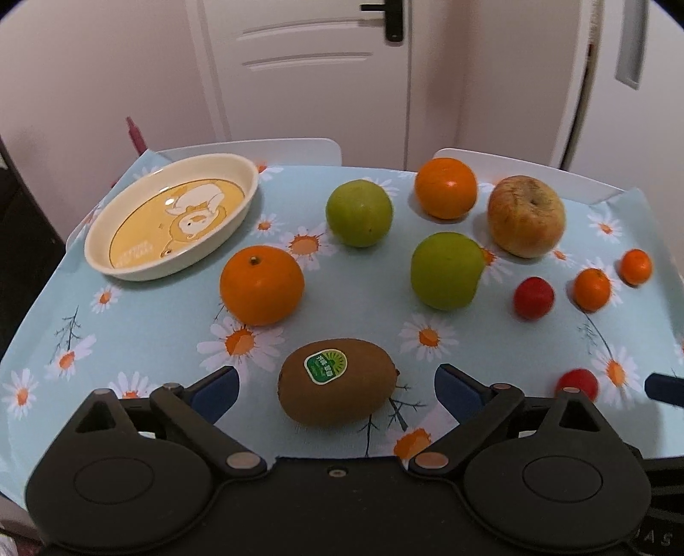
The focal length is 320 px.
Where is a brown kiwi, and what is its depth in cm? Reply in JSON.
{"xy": [362, 383], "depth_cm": 15.6}
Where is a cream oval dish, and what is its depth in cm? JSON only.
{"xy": [169, 219], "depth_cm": 30.6}
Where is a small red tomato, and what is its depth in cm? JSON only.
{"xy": [533, 298], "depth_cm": 19.8}
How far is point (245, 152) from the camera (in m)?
0.353
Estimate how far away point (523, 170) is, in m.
0.300
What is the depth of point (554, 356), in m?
0.190
